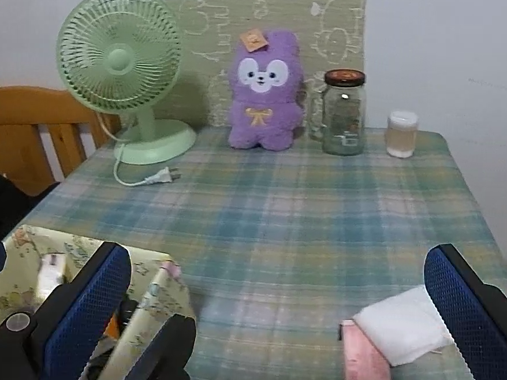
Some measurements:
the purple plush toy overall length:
9 in
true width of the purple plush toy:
5 in
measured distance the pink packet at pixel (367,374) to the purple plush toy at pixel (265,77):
20 in
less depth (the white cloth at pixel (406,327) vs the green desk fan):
The white cloth
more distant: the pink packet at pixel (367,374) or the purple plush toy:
The purple plush toy
